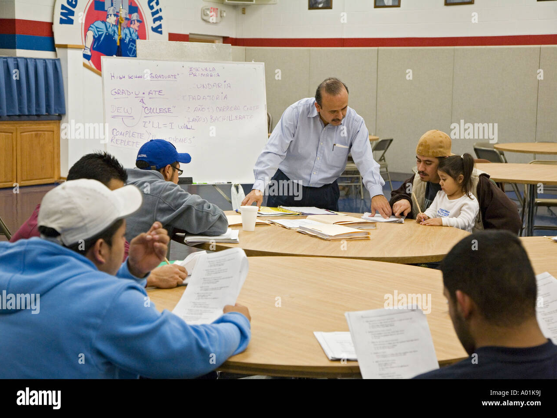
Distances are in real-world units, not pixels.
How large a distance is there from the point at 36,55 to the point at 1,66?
0.73 meters

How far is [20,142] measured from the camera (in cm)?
853

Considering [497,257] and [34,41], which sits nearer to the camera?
[497,257]

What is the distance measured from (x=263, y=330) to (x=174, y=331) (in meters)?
0.42

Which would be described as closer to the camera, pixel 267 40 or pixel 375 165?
pixel 375 165

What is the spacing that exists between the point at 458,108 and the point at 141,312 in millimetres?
9584

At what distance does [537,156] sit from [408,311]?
29.3 ft

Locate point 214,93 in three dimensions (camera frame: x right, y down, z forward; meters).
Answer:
(-0.62, -1.12, 5.60)

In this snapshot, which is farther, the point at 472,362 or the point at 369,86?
the point at 369,86

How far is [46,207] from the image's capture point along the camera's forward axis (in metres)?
1.33

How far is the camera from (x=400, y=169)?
10585 mm

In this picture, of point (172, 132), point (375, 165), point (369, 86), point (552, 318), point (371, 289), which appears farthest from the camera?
point (369, 86)

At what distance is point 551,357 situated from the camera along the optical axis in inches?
44.2

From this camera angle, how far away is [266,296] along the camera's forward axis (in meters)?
2.00

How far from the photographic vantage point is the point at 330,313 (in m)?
1.85

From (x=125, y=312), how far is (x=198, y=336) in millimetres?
217

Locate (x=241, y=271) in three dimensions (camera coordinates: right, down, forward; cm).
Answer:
(-11, 18, 167)

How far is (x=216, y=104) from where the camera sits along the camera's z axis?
5.60 meters

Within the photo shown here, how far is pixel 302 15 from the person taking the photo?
11047 millimetres

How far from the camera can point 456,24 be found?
9.87m

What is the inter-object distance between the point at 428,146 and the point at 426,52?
24.1ft

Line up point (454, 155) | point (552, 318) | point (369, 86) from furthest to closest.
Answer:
point (369, 86), point (454, 155), point (552, 318)

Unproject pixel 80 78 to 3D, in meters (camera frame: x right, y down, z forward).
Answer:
(-3.12, -2.05, 9.08)
